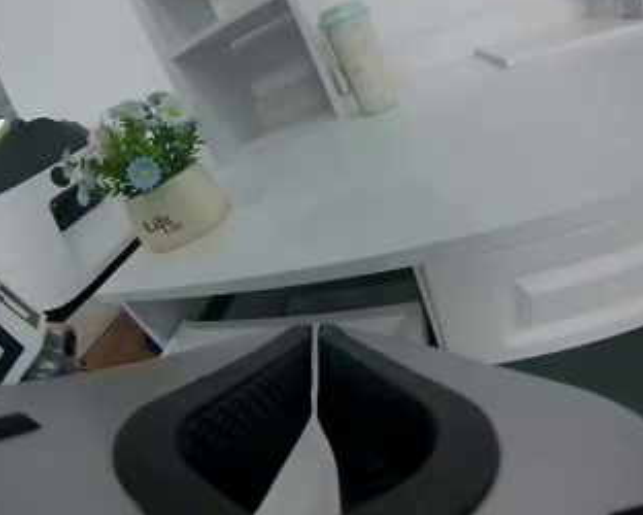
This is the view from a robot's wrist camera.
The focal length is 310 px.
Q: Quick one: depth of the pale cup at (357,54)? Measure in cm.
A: 41.6 cm.
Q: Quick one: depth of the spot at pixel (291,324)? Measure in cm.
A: 37.1 cm.
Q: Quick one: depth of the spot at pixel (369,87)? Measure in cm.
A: 45.2 cm.
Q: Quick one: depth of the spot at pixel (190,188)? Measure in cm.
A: 34.5 cm.
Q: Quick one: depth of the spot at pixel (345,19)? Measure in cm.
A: 37.9 cm.
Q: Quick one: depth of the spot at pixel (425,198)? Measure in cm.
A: 23.6 cm.
